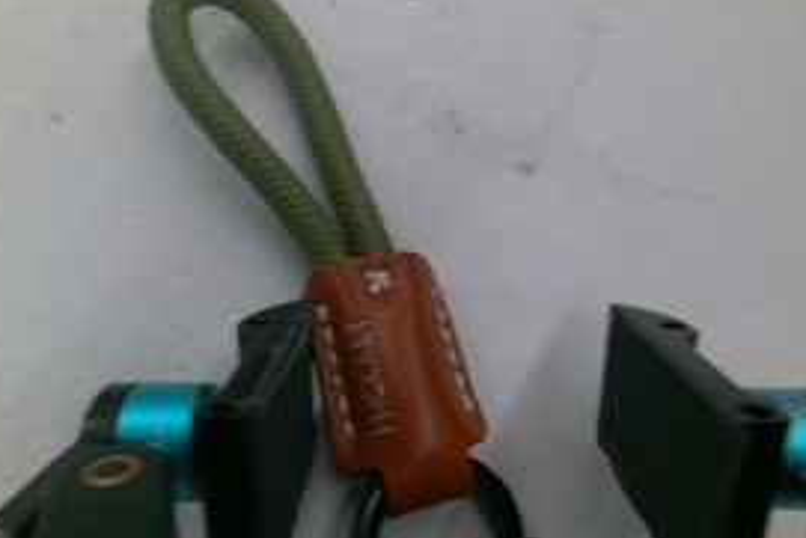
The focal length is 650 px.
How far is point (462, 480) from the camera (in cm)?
9.7
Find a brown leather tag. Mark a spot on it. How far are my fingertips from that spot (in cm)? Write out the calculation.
Where the fingertips would meet: pixel (450, 366), depth ≈ 11.4 cm
Brown leather tag: pixel (403, 405), depth ≈ 9.7 cm
Ahead = object depth - fingertip depth = 9.7 - 11.4 = -1.7 cm
Right of the fingertips ≈ -0.9 cm
Down from the fingertips ≈ 0.5 cm
Total distance = √(ahead² + right² + down²) = √((-1.7)² + (-0.9)² + 0.5²) = 2.0 cm
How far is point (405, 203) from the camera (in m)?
0.12
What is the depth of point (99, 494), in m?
0.06
